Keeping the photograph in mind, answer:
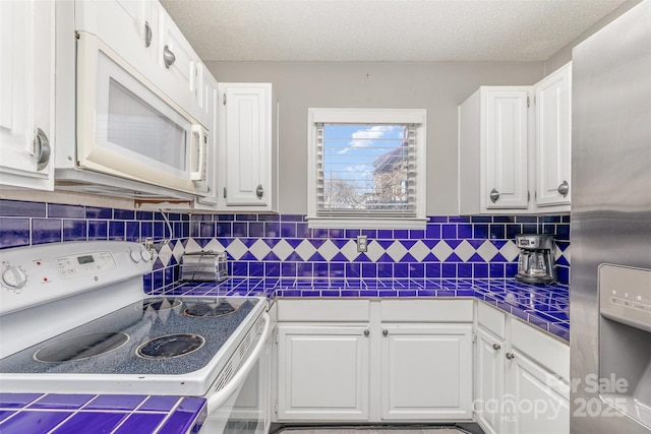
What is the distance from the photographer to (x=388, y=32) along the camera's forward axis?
1.94 m

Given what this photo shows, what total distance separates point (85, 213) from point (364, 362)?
1565 millimetres

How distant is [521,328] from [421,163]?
4.00 ft

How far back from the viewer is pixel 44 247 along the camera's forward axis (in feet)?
3.49

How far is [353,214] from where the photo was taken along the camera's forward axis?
7.43ft

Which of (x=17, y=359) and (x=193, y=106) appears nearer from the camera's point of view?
(x=17, y=359)

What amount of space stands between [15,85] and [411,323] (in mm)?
1872

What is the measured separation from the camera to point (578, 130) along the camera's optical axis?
0.83m

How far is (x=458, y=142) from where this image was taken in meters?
2.30

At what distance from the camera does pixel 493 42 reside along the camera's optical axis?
206 centimetres

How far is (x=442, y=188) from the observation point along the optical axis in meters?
2.31

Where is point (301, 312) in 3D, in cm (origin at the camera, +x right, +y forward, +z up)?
(-14, 186, -55)

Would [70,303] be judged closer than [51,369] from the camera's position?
No

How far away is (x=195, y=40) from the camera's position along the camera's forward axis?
2.04 m

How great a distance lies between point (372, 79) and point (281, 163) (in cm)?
88

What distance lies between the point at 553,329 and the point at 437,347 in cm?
72

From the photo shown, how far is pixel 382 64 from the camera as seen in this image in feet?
7.55

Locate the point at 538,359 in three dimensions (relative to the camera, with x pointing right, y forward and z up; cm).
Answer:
(89, 135, -59)

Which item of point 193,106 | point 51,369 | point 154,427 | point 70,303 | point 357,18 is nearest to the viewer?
point 154,427

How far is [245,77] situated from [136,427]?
2183 millimetres

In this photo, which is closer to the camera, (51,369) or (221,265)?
(51,369)

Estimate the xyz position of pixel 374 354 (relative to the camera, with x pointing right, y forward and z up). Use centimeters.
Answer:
(28, 186, -79)

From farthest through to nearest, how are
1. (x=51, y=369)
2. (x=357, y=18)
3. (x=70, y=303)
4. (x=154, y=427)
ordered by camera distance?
(x=357, y=18)
(x=70, y=303)
(x=51, y=369)
(x=154, y=427)
